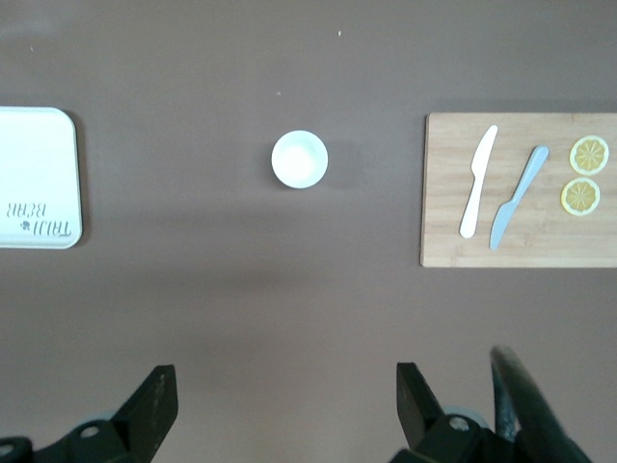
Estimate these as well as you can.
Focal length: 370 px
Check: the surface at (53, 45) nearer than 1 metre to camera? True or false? True.
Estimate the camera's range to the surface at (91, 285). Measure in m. 0.620 metres.
